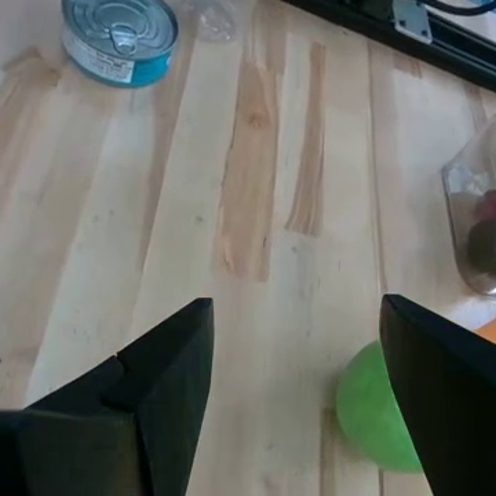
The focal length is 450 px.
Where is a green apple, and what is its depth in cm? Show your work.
Position in the image: (374, 411)
Endpoints: (352, 360), (387, 468)
Apparent size = √((387 - 352)² + (468 - 360)²) = 114 px
Actual size ≈ 6.3 cm
Depth = focal length · actual size / apparent size = 450 · 6.3 / 114 = 24.9 cm
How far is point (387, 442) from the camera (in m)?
0.245
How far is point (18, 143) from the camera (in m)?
0.297
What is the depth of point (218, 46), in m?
0.411
